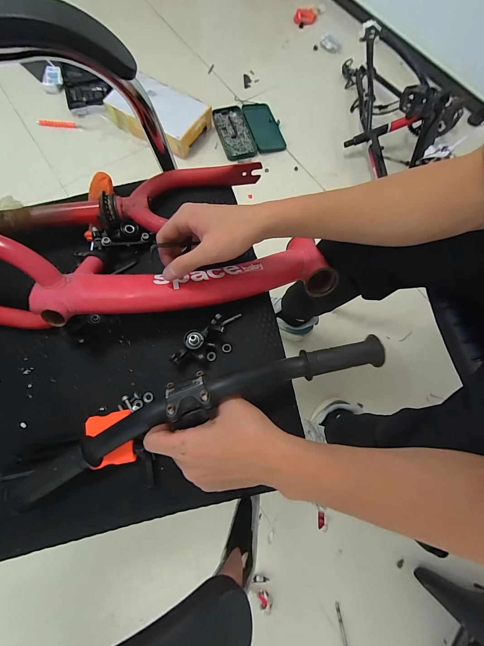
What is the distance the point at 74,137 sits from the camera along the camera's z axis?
0.994 meters

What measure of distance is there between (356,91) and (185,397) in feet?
4.954

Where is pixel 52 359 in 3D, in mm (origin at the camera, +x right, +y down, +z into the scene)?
(-245, 47, 336)

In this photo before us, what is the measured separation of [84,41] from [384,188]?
32.9cm

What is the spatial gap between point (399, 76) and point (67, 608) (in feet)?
7.224

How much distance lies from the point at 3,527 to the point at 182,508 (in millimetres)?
198

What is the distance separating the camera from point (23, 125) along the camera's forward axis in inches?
39.39

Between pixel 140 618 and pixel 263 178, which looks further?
pixel 263 178

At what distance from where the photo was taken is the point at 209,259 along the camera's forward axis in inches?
10.96

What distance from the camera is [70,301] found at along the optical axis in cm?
28.3

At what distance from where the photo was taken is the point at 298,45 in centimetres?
122.9

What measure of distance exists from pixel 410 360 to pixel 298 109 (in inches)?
42.59

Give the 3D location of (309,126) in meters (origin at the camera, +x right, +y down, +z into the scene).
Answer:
(0.273, -0.801, 1.097)

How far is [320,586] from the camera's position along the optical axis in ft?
2.201

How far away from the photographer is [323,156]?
1.066 m

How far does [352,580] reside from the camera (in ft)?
2.249

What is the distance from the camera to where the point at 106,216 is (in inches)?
13.76

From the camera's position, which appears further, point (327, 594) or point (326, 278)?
point (327, 594)

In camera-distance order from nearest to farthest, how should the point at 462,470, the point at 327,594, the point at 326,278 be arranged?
the point at 462,470 → the point at 326,278 → the point at 327,594

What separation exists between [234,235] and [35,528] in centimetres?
39.1

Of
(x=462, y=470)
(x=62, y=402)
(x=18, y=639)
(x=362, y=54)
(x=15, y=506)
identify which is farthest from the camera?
(x=362, y=54)

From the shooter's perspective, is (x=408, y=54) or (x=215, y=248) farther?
(x=408, y=54)

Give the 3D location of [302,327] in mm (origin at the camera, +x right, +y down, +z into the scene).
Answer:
(166, 11, 752)
